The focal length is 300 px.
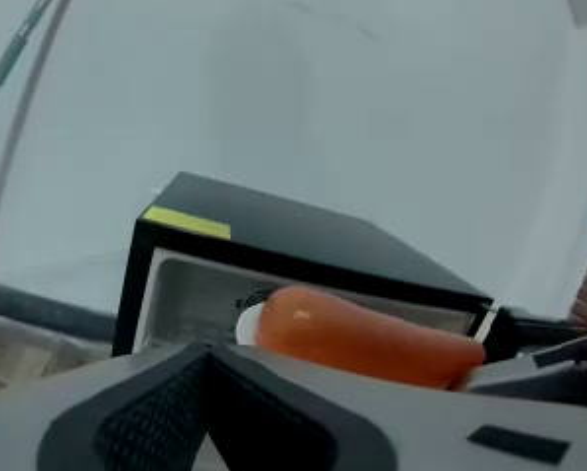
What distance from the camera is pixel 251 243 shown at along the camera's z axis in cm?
26.5

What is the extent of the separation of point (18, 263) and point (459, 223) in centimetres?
116.2

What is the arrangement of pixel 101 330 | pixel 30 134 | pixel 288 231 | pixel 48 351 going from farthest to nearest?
pixel 101 330, pixel 48 351, pixel 30 134, pixel 288 231

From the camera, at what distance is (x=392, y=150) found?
2.347 ft

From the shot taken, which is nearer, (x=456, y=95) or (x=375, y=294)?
(x=375, y=294)

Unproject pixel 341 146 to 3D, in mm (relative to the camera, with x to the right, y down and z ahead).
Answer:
(112, -194, 663)

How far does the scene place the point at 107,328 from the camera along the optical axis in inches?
24.06

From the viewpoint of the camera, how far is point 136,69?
0.460 m

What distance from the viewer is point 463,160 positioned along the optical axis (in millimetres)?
812

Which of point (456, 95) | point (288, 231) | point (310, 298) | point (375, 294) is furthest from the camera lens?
point (456, 95)

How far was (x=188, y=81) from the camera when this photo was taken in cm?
50.4

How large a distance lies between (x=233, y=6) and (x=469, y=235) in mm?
891

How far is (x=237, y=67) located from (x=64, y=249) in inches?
21.18

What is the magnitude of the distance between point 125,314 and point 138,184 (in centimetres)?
36.5

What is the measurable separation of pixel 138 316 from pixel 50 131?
466 mm

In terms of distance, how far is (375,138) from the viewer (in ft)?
2.258

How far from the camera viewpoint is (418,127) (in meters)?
0.723

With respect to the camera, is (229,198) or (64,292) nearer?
(229,198)

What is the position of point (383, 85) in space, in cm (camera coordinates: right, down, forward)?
(22.1, -33.7, 65.6)

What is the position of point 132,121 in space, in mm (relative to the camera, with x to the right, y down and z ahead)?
(-302, -222, 488)

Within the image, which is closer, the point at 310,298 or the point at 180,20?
the point at 310,298

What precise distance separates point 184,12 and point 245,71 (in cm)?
17.3

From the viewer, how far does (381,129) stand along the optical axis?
68.6 cm
